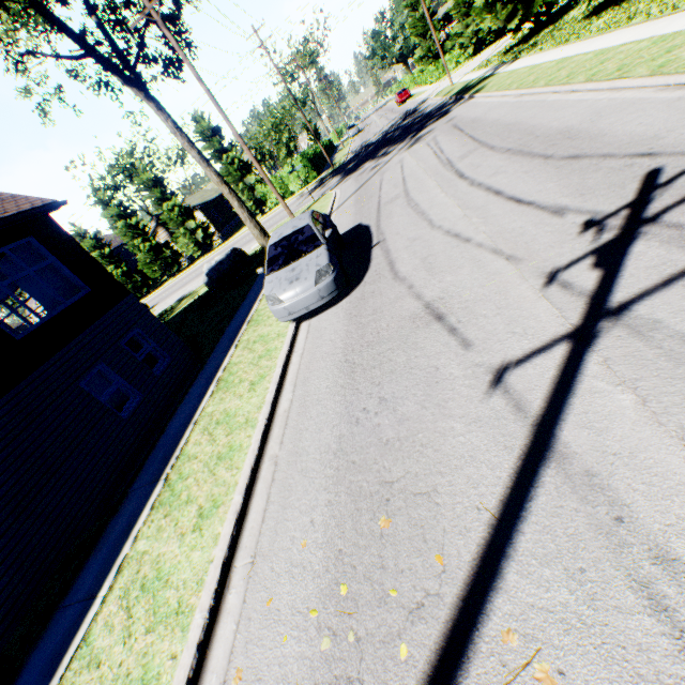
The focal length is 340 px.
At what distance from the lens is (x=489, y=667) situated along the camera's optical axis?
214cm

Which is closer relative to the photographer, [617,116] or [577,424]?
[577,424]

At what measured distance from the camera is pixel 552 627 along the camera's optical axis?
6.96ft

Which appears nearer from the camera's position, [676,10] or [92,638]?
[92,638]

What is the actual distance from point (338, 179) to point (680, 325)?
81.6ft

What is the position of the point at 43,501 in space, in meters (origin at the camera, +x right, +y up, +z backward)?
(-6.89, -3.66, -7.88)

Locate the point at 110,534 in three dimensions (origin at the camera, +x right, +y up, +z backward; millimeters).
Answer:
(-3803, -3153, -5621)

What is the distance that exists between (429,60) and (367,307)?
173ft

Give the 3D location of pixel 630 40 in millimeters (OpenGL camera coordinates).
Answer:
(8567, 8980, -10172)

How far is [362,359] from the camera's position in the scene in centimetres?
557

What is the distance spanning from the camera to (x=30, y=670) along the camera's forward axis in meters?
4.27

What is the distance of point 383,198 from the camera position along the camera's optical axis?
1291 centimetres

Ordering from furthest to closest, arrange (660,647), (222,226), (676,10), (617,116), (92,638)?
(222,226), (676,10), (617,116), (92,638), (660,647)

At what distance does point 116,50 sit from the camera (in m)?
15.7

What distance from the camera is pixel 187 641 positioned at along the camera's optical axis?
3.34m

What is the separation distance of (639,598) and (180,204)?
42.8 metres

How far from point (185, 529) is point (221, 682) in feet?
6.58

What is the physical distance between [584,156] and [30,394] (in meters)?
13.4

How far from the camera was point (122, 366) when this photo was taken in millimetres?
10992

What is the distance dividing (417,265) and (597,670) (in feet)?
20.0

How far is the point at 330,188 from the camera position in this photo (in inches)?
922

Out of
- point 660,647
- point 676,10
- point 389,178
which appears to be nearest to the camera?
point 660,647

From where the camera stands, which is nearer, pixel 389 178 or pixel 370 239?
pixel 370 239
